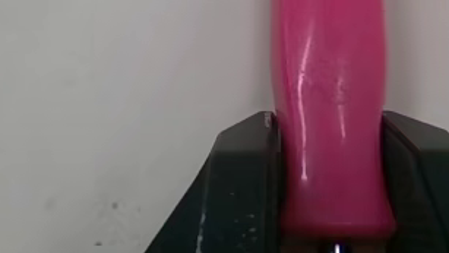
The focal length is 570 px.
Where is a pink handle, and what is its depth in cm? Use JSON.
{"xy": [328, 46], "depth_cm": 9.4}
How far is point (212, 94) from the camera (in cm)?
10.7
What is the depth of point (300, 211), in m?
0.084
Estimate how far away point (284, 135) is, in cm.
9.1
